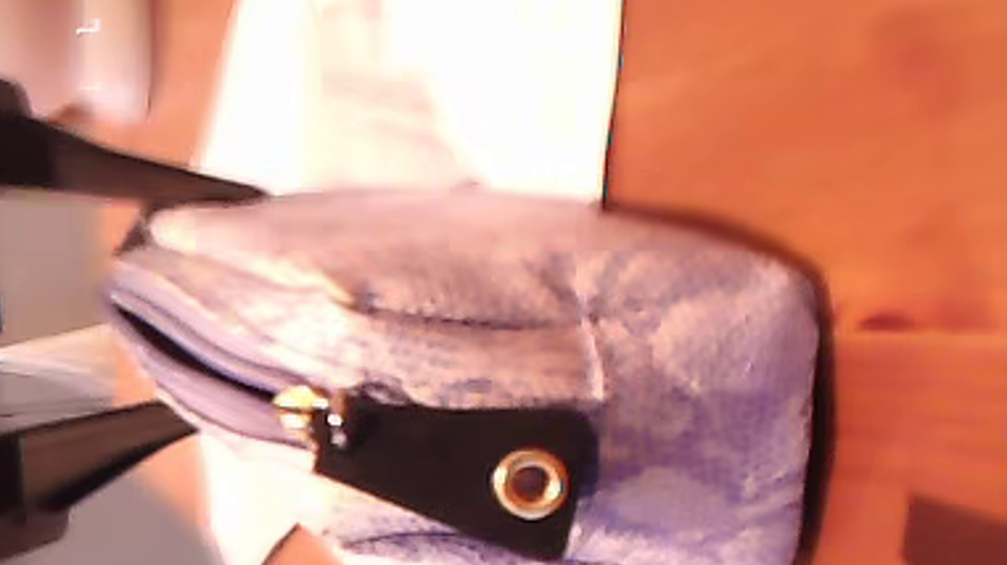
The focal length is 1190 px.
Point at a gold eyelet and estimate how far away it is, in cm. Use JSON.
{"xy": [508, 484], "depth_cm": 16.2}
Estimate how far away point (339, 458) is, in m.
0.168
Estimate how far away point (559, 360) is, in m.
0.170
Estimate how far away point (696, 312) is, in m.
0.179
